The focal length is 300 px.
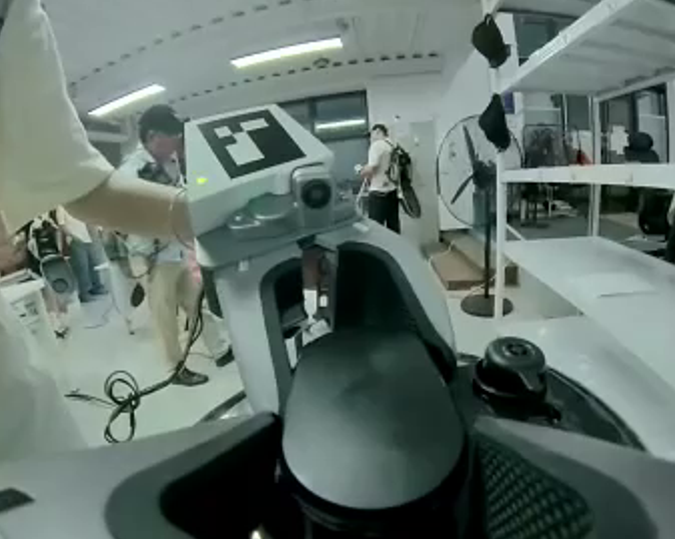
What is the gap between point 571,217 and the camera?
3.937 m

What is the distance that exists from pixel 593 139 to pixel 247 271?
189.8cm

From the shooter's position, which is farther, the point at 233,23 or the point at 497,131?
the point at 233,23

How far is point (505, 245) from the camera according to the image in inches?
55.84

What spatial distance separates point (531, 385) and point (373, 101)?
500.0 centimetres

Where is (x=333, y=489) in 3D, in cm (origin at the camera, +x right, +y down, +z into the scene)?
(-0.2, 5.5, 6.7)

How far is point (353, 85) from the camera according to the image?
436.2cm

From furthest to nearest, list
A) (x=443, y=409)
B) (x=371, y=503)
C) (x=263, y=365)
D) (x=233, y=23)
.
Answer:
(x=233, y=23) > (x=263, y=365) > (x=443, y=409) > (x=371, y=503)

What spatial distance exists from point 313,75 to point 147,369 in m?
4.596

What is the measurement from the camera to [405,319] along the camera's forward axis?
15.1 centimetres

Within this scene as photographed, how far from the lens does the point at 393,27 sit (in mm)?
3038

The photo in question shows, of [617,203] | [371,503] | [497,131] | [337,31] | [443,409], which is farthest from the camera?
[617,203]

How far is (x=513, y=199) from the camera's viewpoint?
4195 millimetres

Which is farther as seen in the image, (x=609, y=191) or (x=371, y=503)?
(x=609, y=191)

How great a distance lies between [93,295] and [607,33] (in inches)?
229.39

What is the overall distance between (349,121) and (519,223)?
3117mm

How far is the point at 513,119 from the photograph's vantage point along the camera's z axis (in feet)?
13.240

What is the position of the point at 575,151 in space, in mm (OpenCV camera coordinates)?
(3898, -2001, 3955)

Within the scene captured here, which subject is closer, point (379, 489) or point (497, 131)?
point (379, 489)

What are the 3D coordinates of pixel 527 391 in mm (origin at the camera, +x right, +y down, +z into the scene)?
(84, 55, 114)

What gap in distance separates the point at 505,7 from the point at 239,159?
1.686 m

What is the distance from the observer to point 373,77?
13.924ft

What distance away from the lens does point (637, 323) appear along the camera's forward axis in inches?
21.95
